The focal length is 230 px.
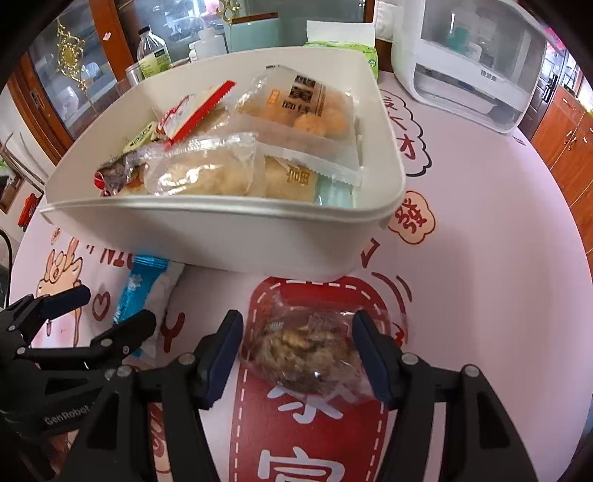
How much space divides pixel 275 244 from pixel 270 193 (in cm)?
6.0

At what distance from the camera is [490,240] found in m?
0.155

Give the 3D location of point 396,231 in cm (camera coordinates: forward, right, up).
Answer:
(16.3, 7.6, 1.8)

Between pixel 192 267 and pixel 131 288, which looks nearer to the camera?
pixel 131 288

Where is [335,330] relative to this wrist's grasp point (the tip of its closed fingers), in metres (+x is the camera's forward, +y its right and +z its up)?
(-0.013, 0.020, -0.004)

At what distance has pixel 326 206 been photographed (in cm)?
6.8

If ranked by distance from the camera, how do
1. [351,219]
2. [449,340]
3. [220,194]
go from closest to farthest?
1. [351,219]
2. [220,194]
3. [449,340]

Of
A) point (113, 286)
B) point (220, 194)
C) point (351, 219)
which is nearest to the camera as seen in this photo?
point (351, 219)

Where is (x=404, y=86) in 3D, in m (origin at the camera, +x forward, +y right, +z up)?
(0.264, 0.177, 0.276)

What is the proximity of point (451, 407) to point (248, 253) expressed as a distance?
11.7 centimetres

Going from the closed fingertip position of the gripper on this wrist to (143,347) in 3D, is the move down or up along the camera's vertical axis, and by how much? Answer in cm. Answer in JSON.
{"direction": "down", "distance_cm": 2.6}

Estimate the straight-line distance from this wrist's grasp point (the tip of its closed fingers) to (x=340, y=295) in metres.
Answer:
0.033

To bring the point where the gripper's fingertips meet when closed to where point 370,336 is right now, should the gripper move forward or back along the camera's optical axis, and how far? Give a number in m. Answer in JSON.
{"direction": "back", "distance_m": 0.037}

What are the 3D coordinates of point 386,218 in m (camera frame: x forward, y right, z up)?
(0.071, 0.030, 0.012)

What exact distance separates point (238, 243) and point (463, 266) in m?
0.168

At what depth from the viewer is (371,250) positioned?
0.514ft

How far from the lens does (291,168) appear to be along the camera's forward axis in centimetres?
14.4

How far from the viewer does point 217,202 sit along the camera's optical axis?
7.3 cm

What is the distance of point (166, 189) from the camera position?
9.0cm

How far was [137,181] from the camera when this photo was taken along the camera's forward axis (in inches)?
5.74

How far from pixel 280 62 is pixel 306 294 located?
25.4 cm

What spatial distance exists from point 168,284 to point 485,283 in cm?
24.8

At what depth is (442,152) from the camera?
0.680ft

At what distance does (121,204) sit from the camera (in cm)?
7.9

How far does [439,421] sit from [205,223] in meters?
0.183

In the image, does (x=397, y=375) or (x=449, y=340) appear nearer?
(x=397, y=375)
